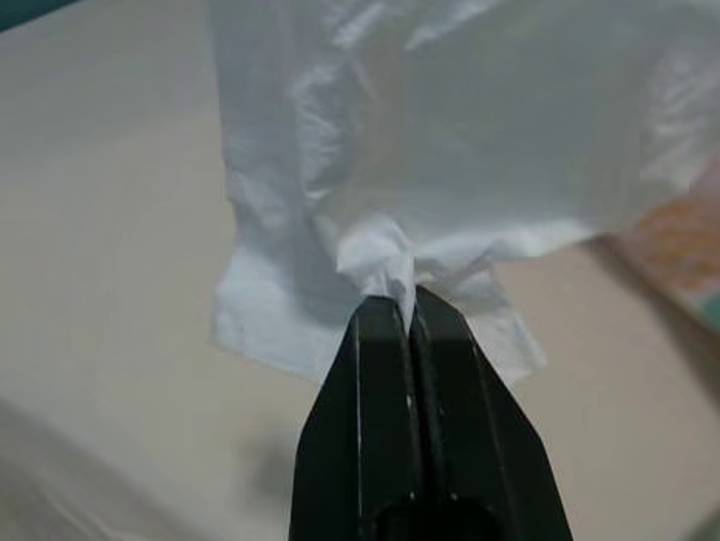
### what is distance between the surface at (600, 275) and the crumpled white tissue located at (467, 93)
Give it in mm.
Straight line: 259 mm.

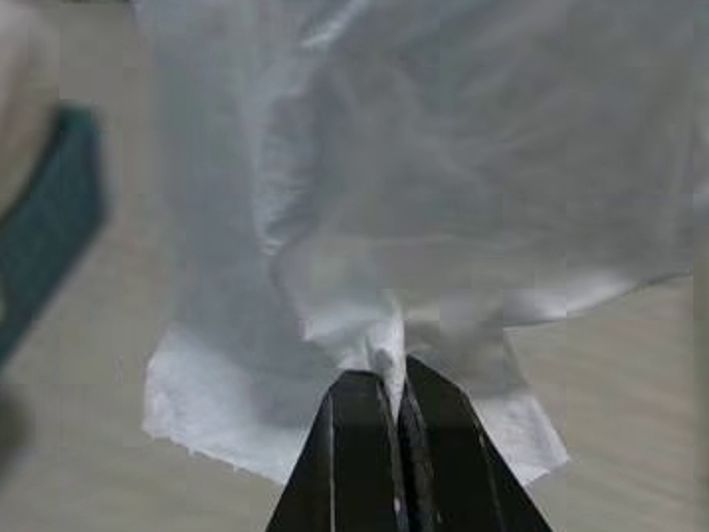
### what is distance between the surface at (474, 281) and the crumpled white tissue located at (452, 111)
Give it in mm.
Straight line: 26 mm.

